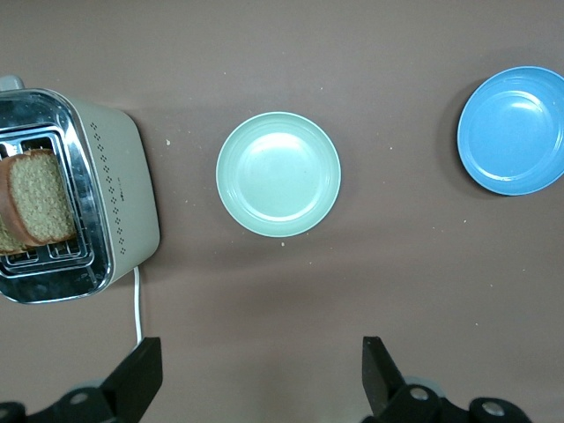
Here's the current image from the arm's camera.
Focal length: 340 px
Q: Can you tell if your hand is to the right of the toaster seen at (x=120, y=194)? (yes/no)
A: Yes
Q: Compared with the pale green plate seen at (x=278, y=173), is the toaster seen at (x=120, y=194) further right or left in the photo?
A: left
